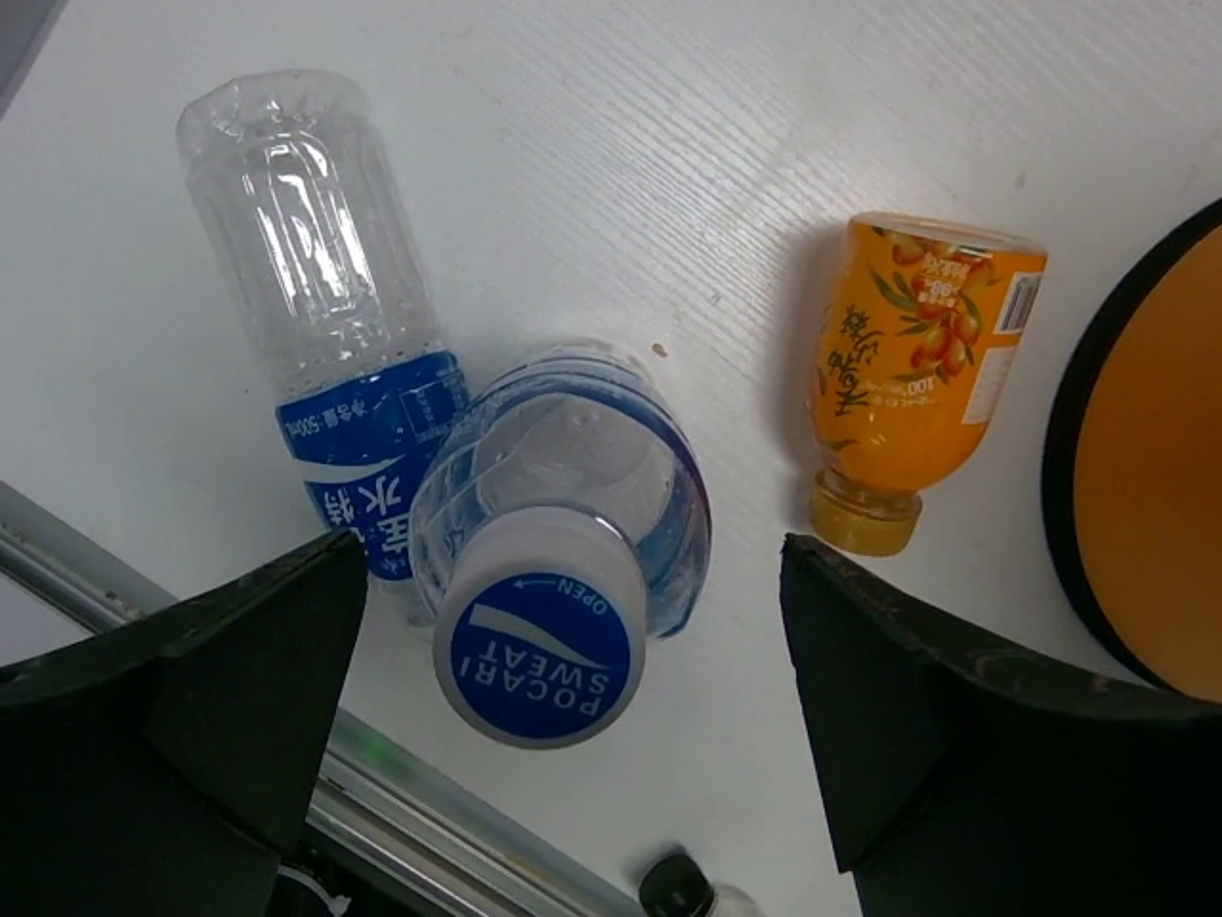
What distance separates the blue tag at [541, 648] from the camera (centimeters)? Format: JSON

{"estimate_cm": 10.1}

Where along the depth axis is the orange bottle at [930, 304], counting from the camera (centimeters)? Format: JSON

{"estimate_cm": 22.5}

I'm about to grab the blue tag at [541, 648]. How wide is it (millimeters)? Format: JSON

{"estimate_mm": 24}

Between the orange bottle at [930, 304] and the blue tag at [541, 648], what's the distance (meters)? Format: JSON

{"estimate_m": 0.180}

